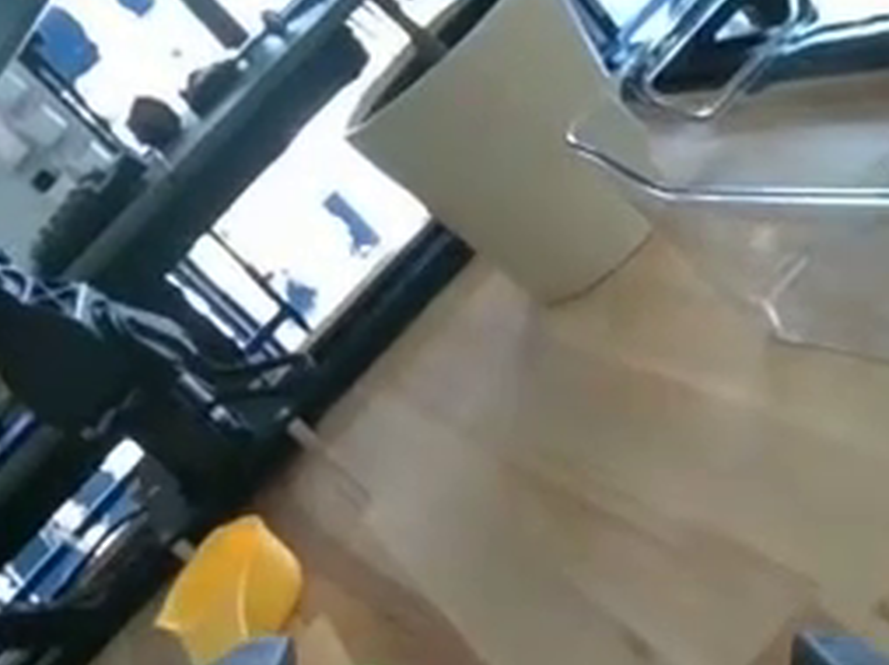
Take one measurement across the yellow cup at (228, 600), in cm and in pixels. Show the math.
Physical span ≈ 7.6 cm
Endpoints: (180, 644), (289, 546)
Span in pixels = sqrt((289 - 180)^2 + (644 - 546)^2) = 147 px
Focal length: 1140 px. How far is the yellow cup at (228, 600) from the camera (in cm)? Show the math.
Depth = focal length * physical span / span in pixels = 1140 * 7.6 / 147 = 58.9 cm
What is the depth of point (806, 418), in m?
0.39
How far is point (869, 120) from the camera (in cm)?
49.9
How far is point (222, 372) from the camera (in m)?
0.79
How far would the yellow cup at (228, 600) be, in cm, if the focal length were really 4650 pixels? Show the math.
Depth = focal length * physical span / span in pixels = 4650 * 7.6 / 147 = 240.4 cm
